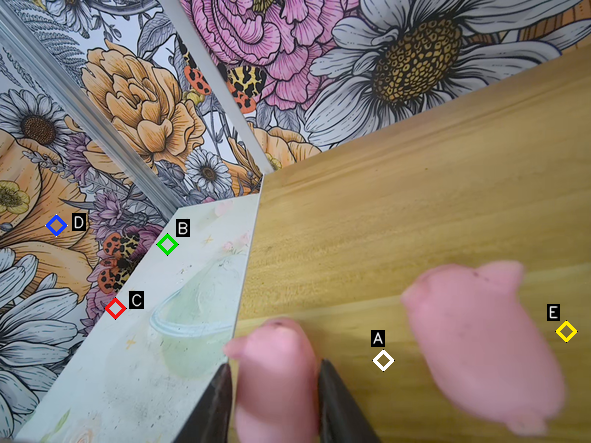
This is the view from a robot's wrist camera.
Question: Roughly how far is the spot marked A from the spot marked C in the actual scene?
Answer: About 0.573 m.

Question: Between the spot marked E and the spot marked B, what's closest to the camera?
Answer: The spot marked E, by the look of it.

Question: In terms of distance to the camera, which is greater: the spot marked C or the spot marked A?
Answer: It would be the spot marked C.

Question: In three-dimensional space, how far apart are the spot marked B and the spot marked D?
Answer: Straight line: 0.217 m.

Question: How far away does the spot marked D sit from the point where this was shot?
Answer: Somewhere near 0.477 m.

